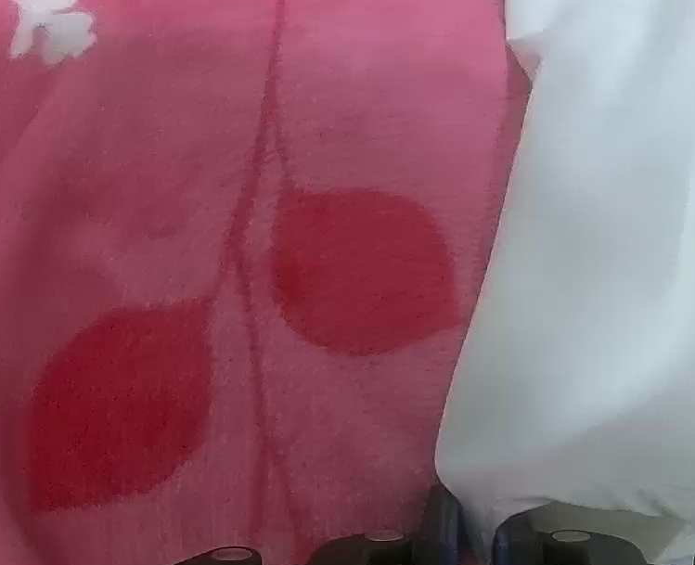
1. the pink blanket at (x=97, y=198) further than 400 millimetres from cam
No.
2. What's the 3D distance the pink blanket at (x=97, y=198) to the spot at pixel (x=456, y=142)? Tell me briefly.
Roughly 95 millimetres in a straight line.
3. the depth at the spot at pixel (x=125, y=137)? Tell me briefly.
Estimated at 173 millimetres.
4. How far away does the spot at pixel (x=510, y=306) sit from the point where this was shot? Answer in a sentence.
The depth is 148 millimetres.
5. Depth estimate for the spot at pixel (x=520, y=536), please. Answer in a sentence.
I'd say 107 millimetres.
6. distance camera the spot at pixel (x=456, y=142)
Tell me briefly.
About 182 millimetres.
